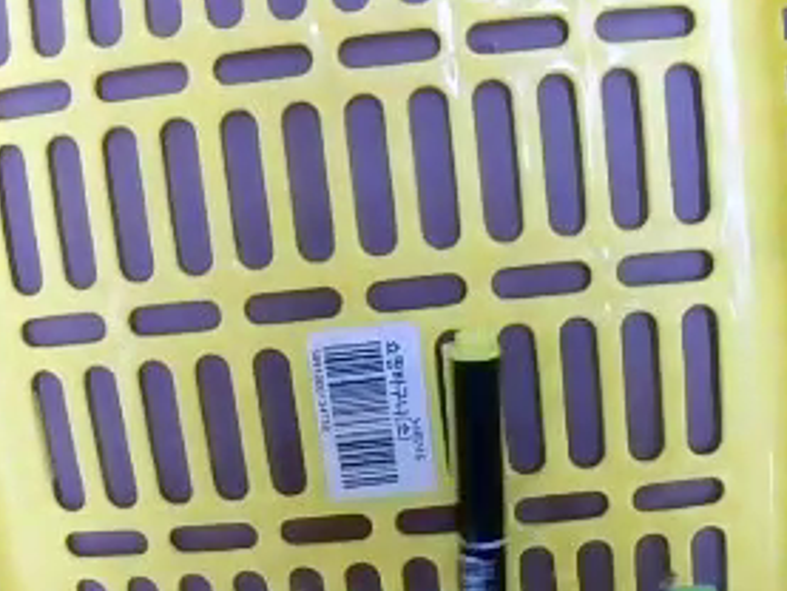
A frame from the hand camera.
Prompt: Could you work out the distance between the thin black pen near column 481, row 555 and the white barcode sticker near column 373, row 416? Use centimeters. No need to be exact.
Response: approx 4 centimeters

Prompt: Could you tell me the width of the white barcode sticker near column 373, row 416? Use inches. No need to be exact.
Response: 1 inch, roughly.

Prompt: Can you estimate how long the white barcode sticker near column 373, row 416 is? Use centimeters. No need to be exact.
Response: 4 centimeters end to end.

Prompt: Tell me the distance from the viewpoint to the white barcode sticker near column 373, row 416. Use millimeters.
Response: I'd estimate 229 millimeters.

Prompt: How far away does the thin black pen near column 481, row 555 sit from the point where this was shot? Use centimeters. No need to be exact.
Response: Somewhere near 22 centimeters.

